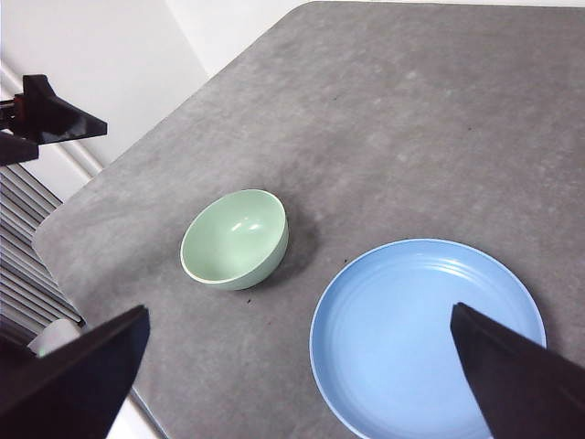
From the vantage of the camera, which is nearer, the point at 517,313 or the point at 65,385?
the point at 65,385

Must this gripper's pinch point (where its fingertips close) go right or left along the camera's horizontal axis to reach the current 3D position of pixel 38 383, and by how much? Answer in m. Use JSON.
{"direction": "left", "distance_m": 0.051}

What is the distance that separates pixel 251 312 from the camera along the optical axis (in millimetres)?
471

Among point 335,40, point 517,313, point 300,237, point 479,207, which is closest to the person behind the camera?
point 517,313

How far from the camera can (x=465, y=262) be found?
1.315 feet

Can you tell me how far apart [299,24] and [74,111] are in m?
0.664

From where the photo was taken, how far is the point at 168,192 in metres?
0.680

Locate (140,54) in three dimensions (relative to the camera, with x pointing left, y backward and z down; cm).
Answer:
(52.8, -137.2, -54.3)

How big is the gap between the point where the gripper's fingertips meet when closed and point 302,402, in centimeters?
30.1

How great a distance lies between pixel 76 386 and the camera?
89 mm

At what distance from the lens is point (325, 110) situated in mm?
677

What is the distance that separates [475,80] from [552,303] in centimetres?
35.4

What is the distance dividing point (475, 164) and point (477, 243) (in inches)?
4.57

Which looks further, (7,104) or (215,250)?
(215,250)

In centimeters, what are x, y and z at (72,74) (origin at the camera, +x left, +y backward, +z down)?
(71.2, -129.8, -45.1)

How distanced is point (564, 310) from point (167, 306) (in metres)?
0.430

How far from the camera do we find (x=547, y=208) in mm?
428

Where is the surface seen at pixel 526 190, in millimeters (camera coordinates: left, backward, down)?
(-246, -449, -30)

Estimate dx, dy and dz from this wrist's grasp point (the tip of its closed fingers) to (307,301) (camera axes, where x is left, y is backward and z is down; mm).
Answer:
(-8, -332, 62)

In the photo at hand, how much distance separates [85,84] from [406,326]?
52.67 inches

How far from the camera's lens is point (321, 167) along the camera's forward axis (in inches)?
23.24

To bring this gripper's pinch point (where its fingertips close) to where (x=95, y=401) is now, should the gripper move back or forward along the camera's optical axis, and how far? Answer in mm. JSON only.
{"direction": "back", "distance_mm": 27}

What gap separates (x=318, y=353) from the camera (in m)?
0.390

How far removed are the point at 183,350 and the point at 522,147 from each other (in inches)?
18.07

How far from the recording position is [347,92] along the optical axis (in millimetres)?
686

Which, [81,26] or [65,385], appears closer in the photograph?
[65,385]

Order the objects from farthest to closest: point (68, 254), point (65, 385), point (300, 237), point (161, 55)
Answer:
1. point (161, 55)
2. point (68, 254)
3. point (300, 237)
4. point (65, 385)
